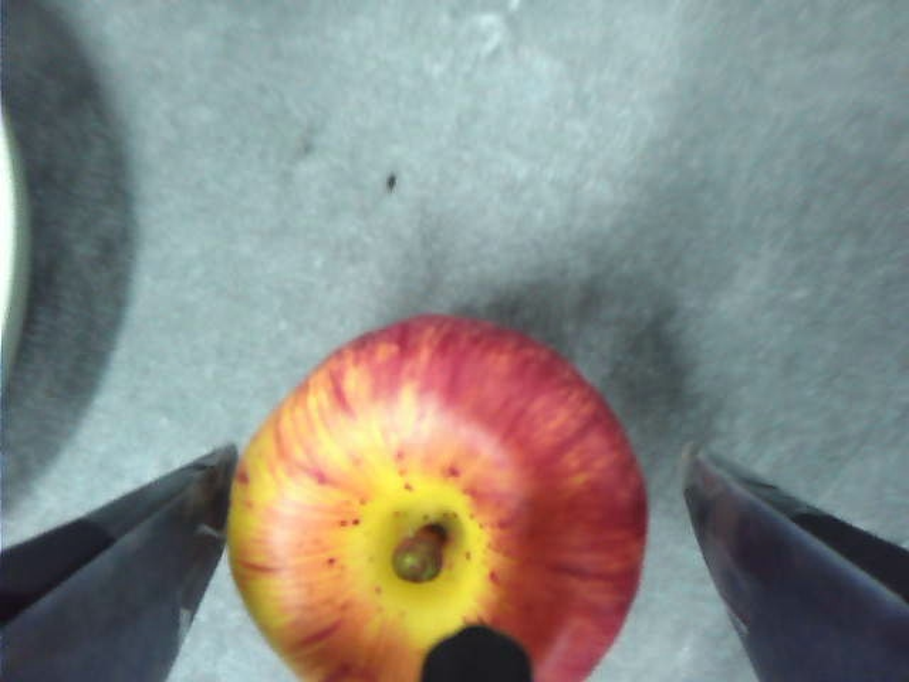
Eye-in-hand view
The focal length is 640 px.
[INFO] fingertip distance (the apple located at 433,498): 1.5 inches.
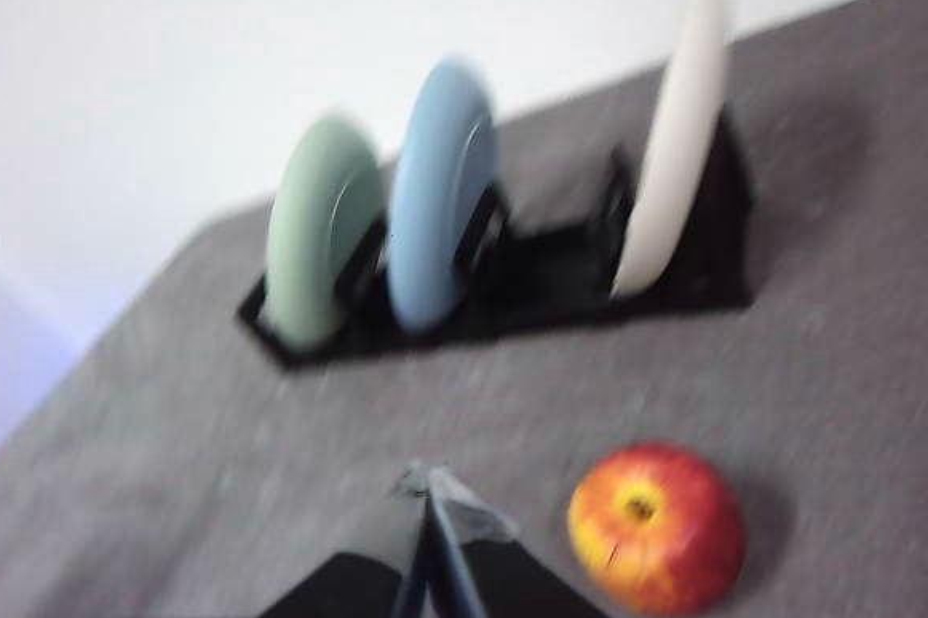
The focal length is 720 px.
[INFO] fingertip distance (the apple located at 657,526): 7.6 inches.
